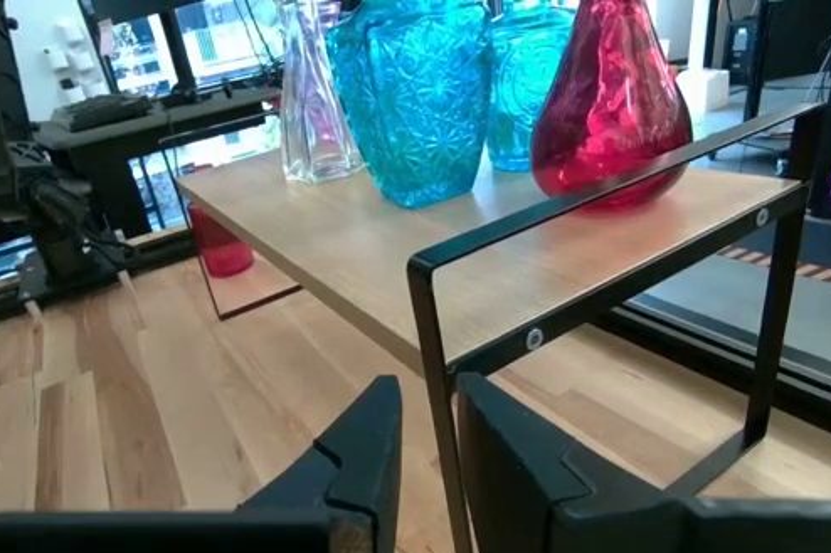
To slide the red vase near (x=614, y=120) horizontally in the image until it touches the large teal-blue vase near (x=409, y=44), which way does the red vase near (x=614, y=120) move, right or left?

left

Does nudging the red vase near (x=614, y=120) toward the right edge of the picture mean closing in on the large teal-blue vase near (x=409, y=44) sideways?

no

